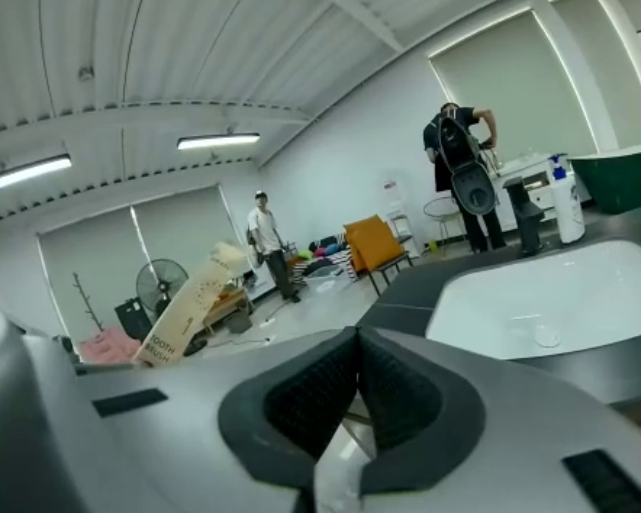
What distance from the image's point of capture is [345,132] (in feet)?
10.288

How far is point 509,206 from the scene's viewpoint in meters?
1.709

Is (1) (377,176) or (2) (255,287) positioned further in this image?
(2) (255,287)

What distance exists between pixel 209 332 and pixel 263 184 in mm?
3185

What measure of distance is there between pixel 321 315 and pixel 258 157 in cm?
367.3

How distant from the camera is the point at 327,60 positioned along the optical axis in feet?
6.918

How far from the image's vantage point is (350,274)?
128.21 inches

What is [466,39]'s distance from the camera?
154.4 cm

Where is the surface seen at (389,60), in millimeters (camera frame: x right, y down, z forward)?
(833, -2582, 2092)

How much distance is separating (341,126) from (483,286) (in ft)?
11.432

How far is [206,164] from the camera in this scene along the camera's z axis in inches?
156.49

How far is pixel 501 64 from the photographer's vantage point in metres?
1.442

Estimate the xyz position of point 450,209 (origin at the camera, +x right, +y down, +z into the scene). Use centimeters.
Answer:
(173.9, -59.9, 257.1)

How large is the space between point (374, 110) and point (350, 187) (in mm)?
1288

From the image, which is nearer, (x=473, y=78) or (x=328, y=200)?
(x=473, y=78)

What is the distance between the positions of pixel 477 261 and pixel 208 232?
448.5cm

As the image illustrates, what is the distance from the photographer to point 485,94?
68.57 inches

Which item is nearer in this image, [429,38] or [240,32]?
[240,32]

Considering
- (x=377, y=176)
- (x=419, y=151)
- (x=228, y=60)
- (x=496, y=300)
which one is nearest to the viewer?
(x=496, y=300)

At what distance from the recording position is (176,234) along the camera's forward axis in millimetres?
3766

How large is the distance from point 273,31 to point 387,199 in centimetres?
248.1

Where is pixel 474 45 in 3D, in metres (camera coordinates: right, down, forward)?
(1.848, -2.588, 1.519)

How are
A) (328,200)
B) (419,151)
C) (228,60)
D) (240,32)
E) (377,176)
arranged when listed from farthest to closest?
(328,200), (377,176), (419,151), (228,60), (240,32)
